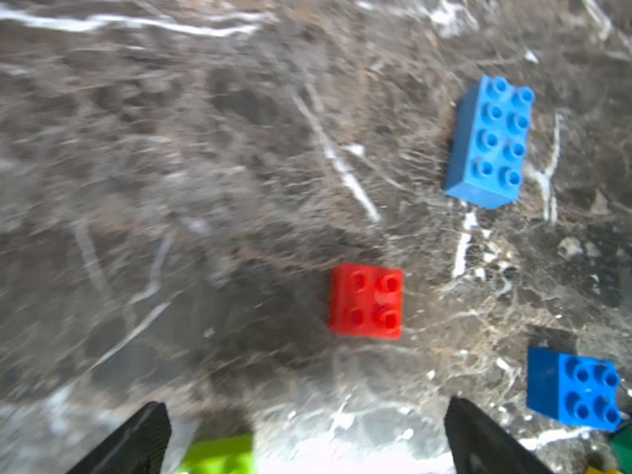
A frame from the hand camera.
In the camera image, the blue brick seen at <485, 179> is present on which side of the lime brick seen at <217, 466>: right or left?

right

Camera's-eye view: which sideways move, left or right, would carry the gripper clear of the blue brick seen at <485, 179>?

left

